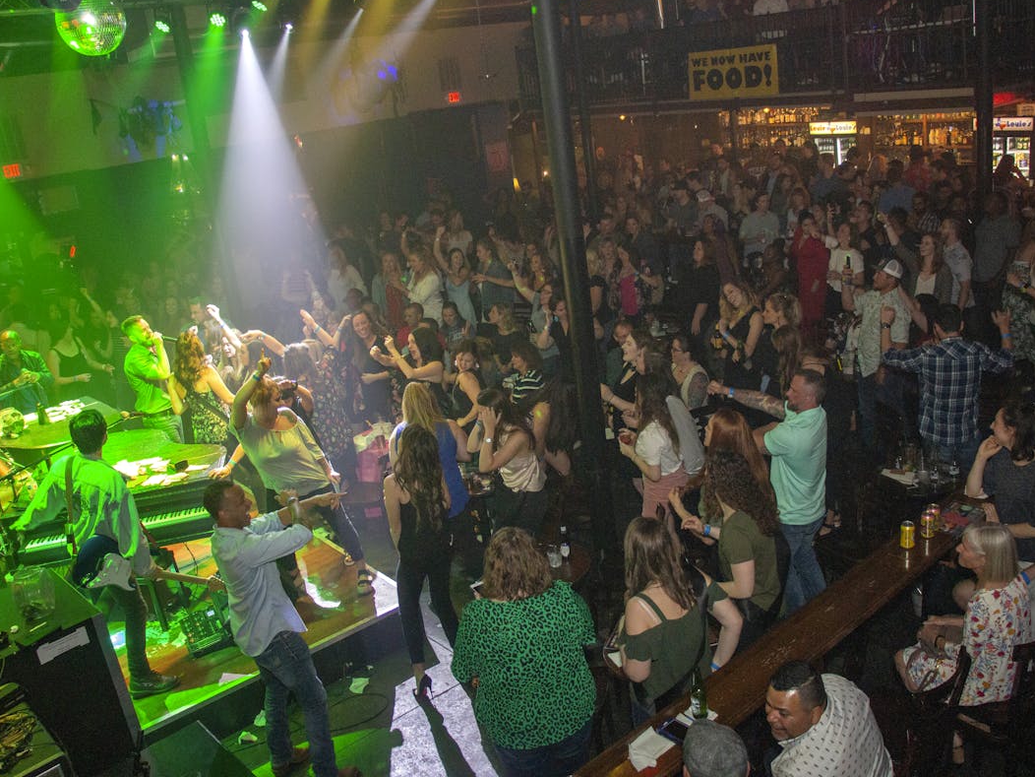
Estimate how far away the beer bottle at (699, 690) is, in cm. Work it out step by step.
Edges: (698, 668), (698, 719)
True span ≈ 19.1 cm
Span in the image = 719 − 668 = 51 px
Focal length ≈ 890 px
Depth = focal length × true span ÷ span in the image = 890 × 19.1 ÷ 51 = 333.3 cm
